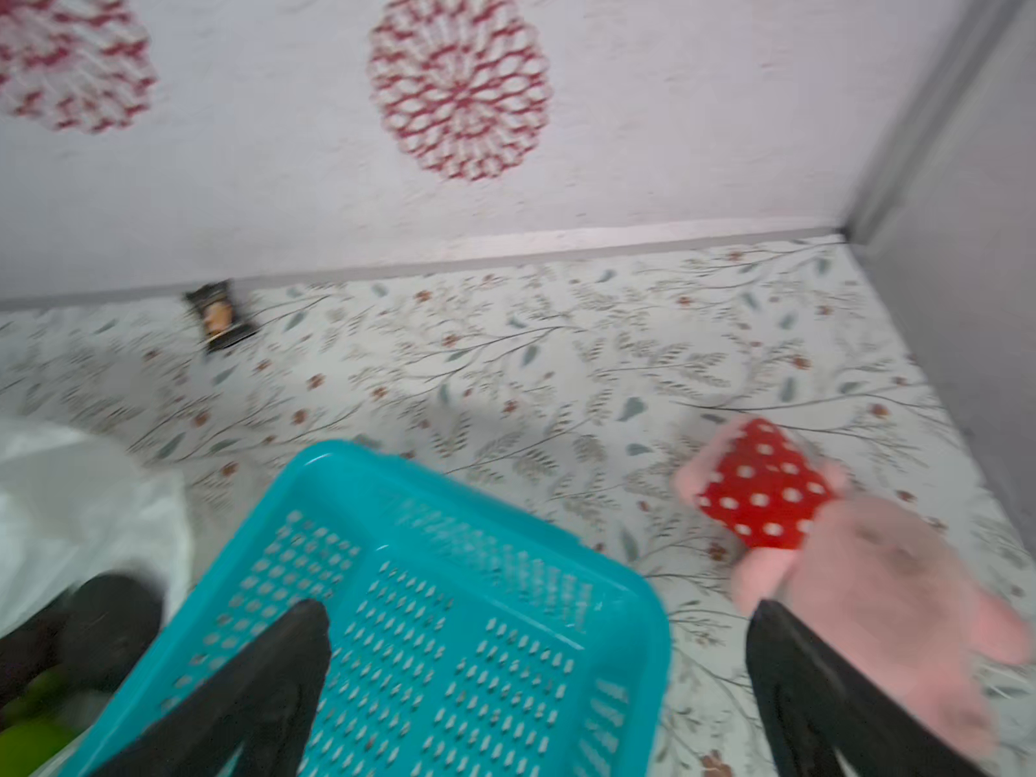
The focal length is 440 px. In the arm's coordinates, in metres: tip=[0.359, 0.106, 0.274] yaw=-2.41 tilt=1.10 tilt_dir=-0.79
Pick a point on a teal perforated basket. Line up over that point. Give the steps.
Teal perforated basket: at (499, 667)
Spot straight below the gripper: (580, 694)
Gap right in the picture: about -0.058 m
Gap up in the picture: about 0.016 m
Picture right, in the arm's axes = (cos(yaw), sin(yaw)) = (cos(-2.41), sin(-2.41)) = (-0.744, -0.668)
Picture up, in the arm's axes = (-sin(yaw), cos(yaw)) = (0.668, -0.744)
Move = gap right * picture right + gap up * picture up = -0.058 * (-0.744, -0.668) + 0.016 * (0.668, -0.744) = (0.054, 0.027) m
Target = tip + move = (0.359, 0.106) + (0.054, 0.027) = (0.413, 0.133) m
Length of the move = sqrt(0.054^2 + 0.027^2) = 0.060 m
Already lined up (within 0.02 m)? 0.060 >= 0.02, so no
